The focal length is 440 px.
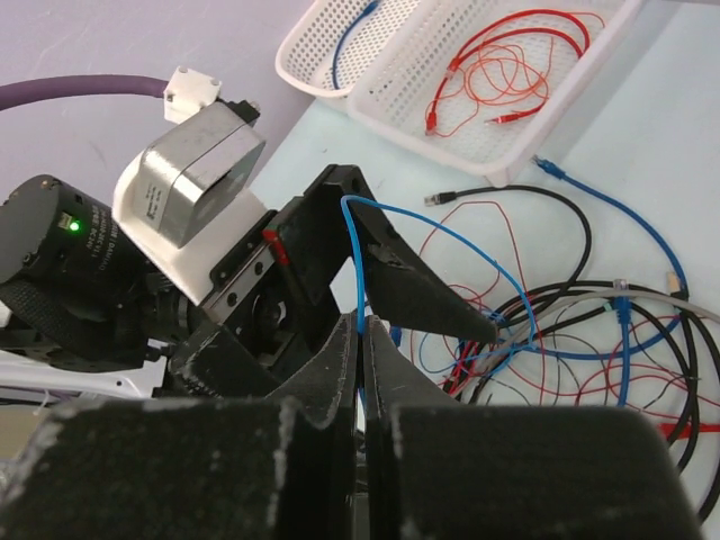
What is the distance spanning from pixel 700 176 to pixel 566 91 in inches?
6.59

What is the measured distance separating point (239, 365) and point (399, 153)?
0.540 metres

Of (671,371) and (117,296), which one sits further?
(671,371)

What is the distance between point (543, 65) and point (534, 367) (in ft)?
1.323

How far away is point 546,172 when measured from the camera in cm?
52.4

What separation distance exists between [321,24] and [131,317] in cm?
70.7

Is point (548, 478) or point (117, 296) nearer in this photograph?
point (548, 478)

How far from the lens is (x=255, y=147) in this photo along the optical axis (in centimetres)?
16.1

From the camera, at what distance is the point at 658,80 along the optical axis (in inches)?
20.24

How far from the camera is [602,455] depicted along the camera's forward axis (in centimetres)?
3.1

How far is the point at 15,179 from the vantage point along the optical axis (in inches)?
23.05

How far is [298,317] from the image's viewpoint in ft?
0.744

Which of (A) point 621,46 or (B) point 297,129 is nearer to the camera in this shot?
(A) point 621,46

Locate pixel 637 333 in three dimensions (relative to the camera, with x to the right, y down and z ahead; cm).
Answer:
(26.8, 6.0, 42.9)

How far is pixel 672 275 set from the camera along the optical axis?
1.401 ft

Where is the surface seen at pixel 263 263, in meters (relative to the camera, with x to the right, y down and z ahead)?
(-0.046, -0.004, 0.198)

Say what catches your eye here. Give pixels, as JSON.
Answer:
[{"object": "thin blue cable", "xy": [357, 259]}]

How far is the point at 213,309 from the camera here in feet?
0.575
